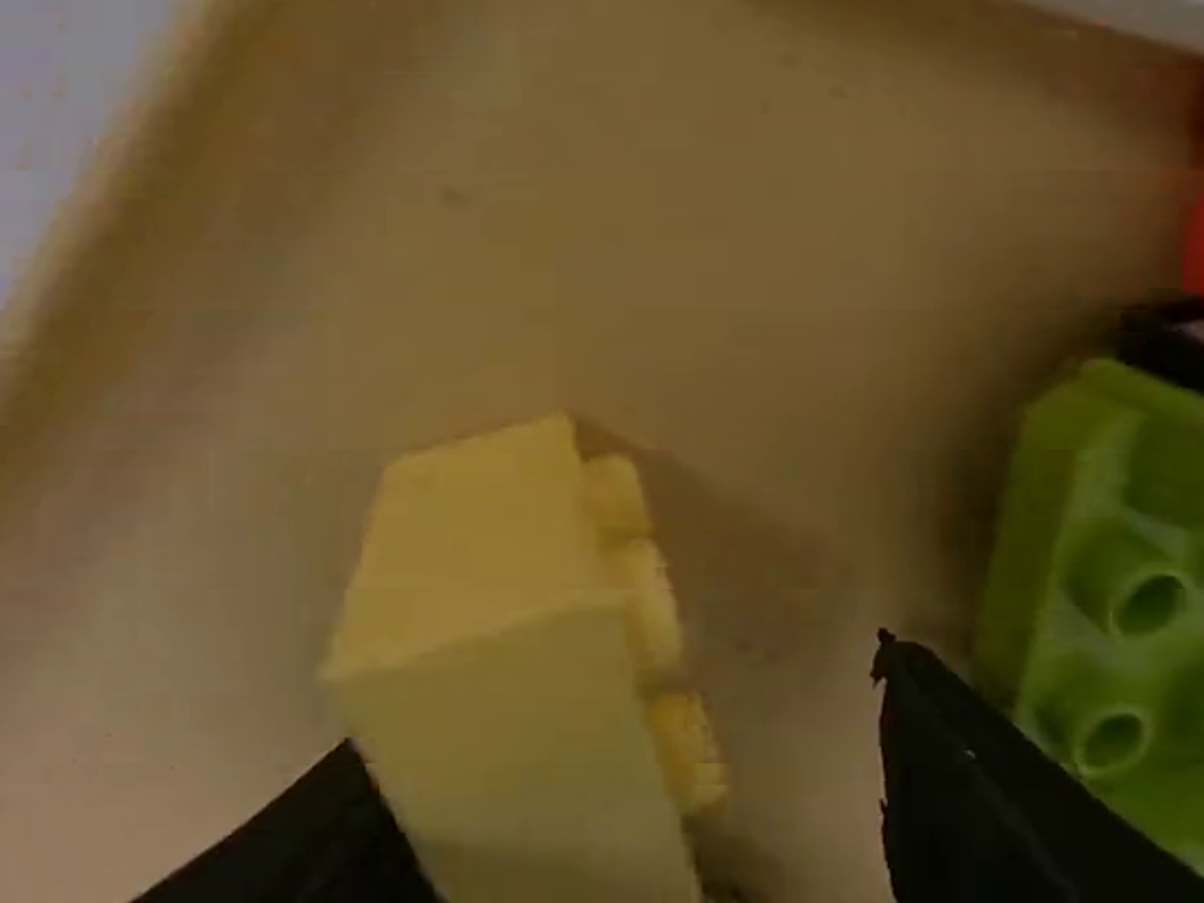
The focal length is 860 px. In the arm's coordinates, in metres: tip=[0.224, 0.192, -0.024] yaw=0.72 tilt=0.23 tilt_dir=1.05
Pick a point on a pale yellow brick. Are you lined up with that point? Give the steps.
Pale yellow brick: at (498, 579)
Spot straight below the gripper: (670, 662)
Gap right in the image ≈ -0.018 m
Gap up in the image ≈ 0.033 m
Image right, in the arm's axes = (cos(yaw), sin(yaw)) = (cos(0.72), sin(0.72)) = (0.752, 0.659)
Image up, in the arm's axes = (-sin(yaw), cos(yaw)) = (-0.659, 0.752)
Move = gap right × image right + gap up × image up = -0.018 × (0.752, 0.659) + 0.033 × (-0.659, 0.752) = (-0.035, 0.013) m
Goal = tip + move = (0.224, 0.192) + (-0.035, 0.013) = (0.189, 0.205) m
Length of the move = √((-0.035)² + 0.013²) = 0.037 m
Lined up (within 0.02 m)? 0.037 ≥ 0.02, so no
